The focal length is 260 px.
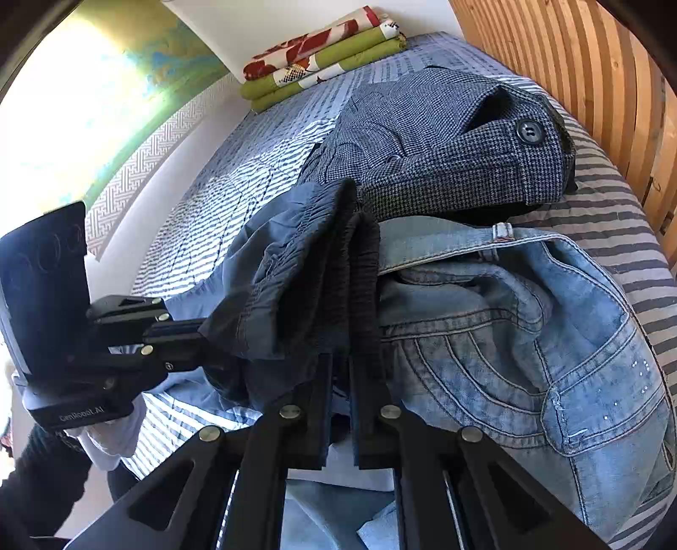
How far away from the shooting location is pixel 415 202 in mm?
151

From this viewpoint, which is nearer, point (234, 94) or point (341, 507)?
point (341, 507)

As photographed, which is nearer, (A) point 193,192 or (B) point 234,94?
(A) point 193,192

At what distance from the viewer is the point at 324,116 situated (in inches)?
24.31

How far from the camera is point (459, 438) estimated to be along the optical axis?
63 mm

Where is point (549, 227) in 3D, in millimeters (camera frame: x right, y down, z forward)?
(207, -66, 192)

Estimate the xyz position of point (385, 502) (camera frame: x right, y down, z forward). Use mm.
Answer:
(33, 154, 146)

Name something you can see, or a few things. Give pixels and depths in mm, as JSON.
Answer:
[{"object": "bunched waistband", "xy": [334, 270], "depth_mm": 119}]

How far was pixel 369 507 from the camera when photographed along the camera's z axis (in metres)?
0.14

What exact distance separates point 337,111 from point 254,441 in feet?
2.51

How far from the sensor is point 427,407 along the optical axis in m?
0.12

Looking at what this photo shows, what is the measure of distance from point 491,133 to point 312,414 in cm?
17.4

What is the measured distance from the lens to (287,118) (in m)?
0.78

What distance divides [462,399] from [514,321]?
5.3cm

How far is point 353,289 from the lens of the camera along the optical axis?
0.396 ft

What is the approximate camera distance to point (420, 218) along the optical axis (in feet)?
0.47

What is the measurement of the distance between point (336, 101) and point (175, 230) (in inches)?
26.76

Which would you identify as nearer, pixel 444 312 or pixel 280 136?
pixel 444 312
